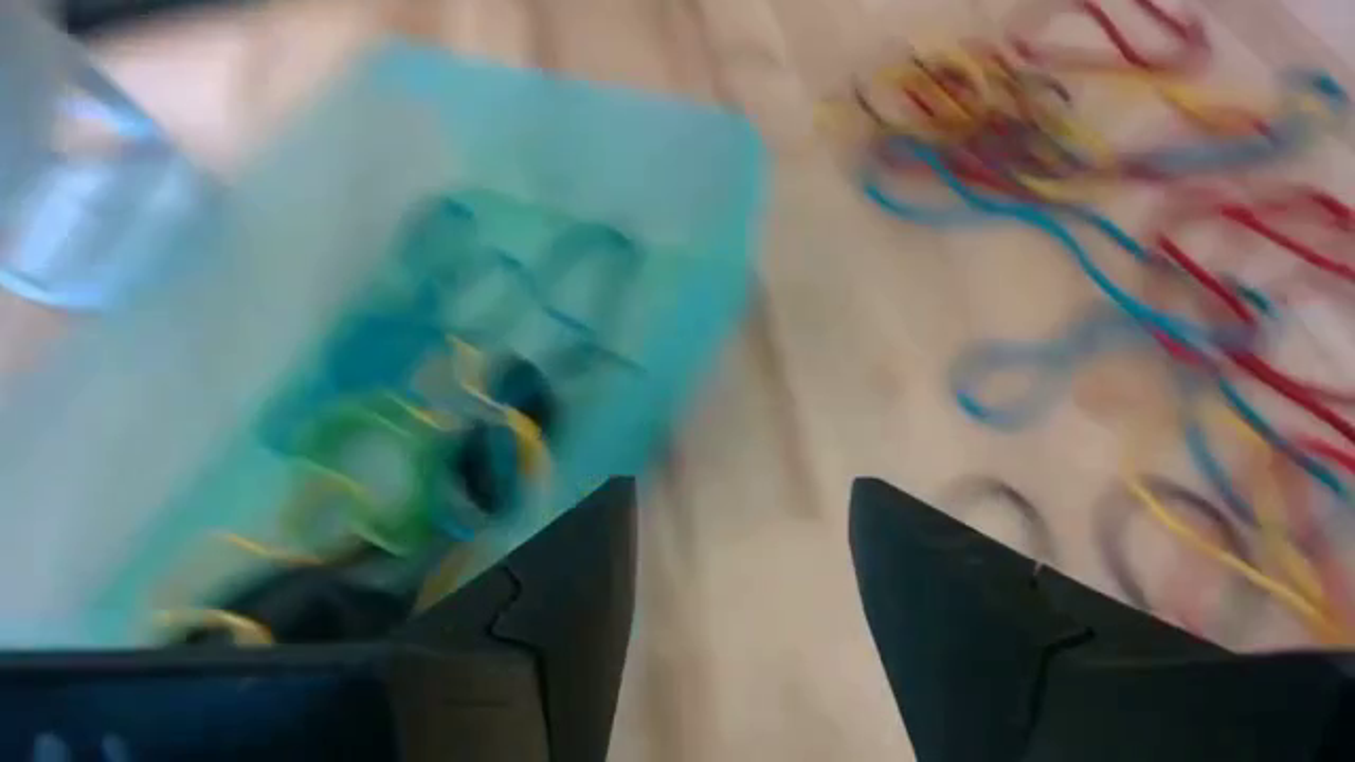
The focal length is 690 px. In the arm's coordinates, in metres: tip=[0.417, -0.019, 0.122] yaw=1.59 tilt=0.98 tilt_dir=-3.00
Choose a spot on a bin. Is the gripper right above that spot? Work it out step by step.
Bin: pixel (659, 236)
Going straight down, the gripper lands at: (785, 669)
Error right in the image: about -0.038 m
Error up in the image: about 0.168 m
Image right, in the arm's axes = (cos(yaw), sin(yaw)) = (cos(1.59), sin(1.59)) = (-0.019, 1.000)
Image up, in the arm's axes = (-sin(yaw), cos(yaw)) = (-1.000, -0.019)
Move = error right * image right + error up * image up = -0.038 * (-0.019, 1.000) + 0.168 * (-1.000, -0.019) = (-0.167, -0.041) m
New position = tip + move = (0.417, -0.019) + (-0.167, -0.041) = (0.250, -0.060) m
Distance to move = sqrt((-0.167)^2 + (-0.041)^2) = 0.172 m
Lined up (within 0.02 m)? 0.172 >= 0.02, so no
